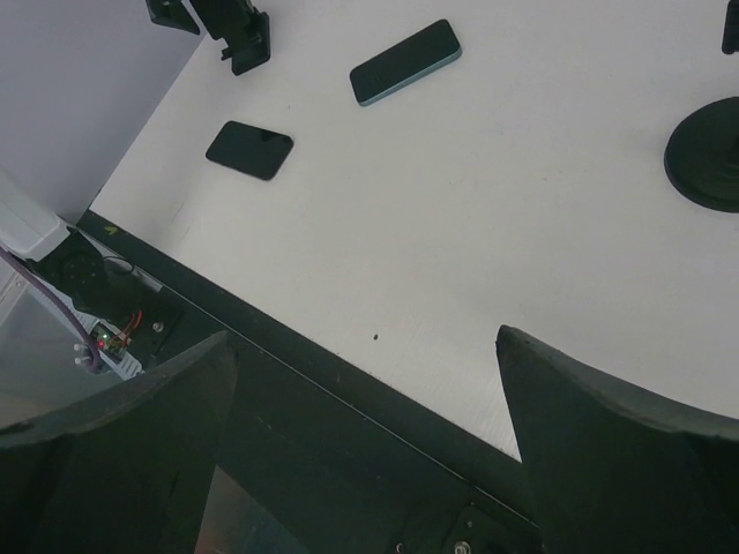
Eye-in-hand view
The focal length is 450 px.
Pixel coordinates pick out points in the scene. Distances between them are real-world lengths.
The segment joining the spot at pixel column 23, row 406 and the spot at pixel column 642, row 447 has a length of 0.810m.
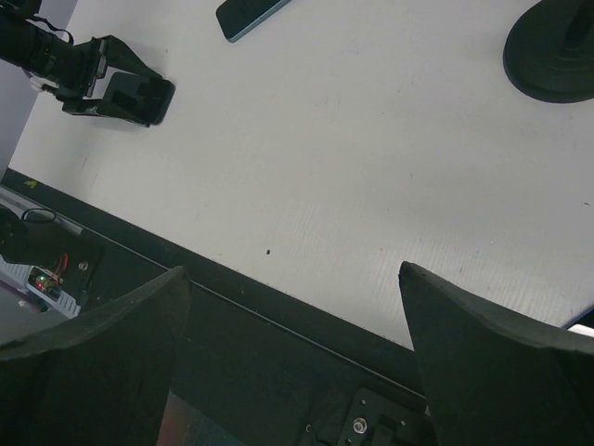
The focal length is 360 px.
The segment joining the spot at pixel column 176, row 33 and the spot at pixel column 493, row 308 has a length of 0.625m.
